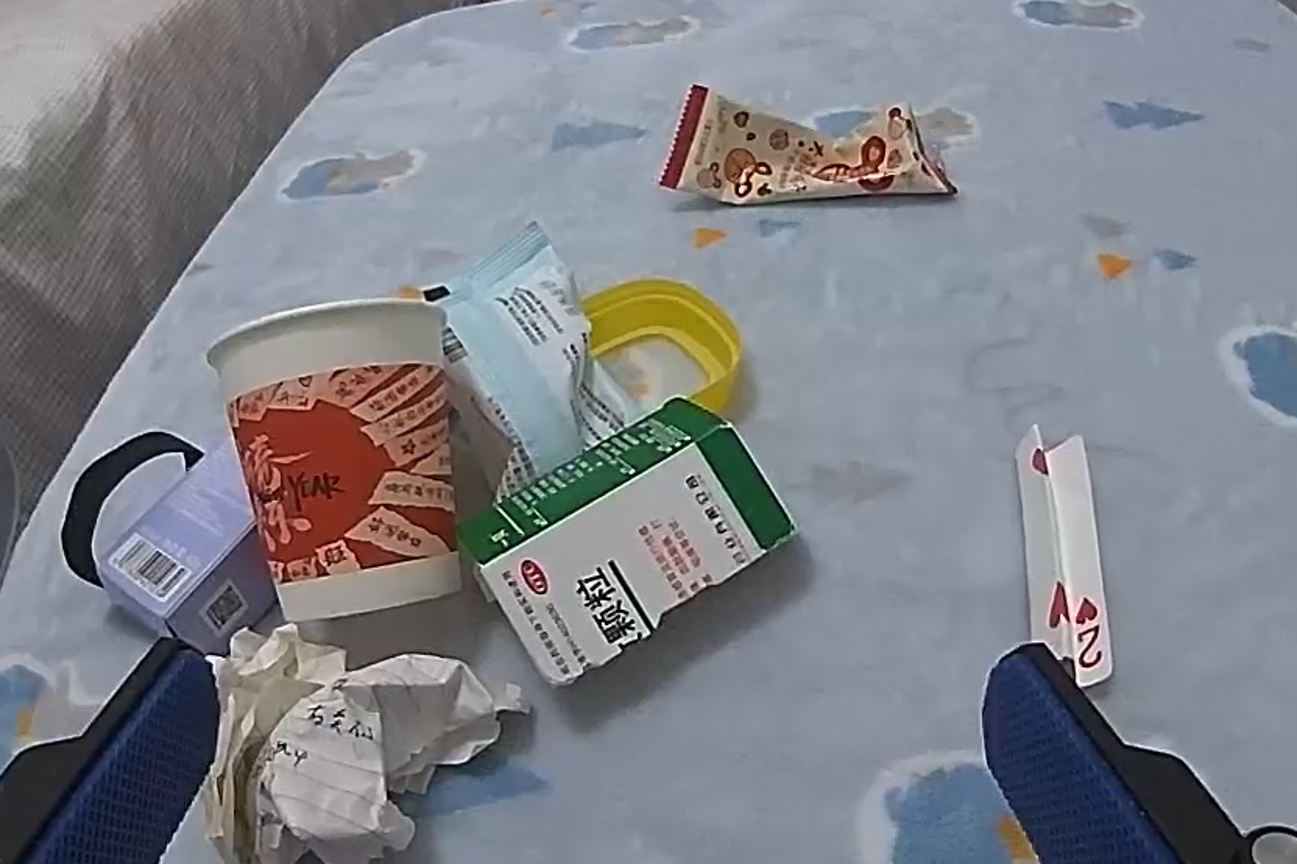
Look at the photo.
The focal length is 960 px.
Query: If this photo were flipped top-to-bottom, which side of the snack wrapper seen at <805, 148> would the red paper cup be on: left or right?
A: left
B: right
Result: A
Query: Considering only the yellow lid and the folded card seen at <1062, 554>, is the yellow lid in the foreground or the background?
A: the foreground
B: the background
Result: B
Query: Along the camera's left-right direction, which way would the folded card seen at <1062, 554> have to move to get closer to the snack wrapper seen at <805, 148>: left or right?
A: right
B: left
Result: B
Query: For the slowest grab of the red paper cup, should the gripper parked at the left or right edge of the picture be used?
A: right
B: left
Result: A
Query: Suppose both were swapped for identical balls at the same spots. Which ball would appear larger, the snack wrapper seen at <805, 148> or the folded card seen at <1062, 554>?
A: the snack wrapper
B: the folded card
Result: B
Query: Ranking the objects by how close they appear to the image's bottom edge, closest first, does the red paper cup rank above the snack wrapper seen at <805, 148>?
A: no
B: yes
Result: B
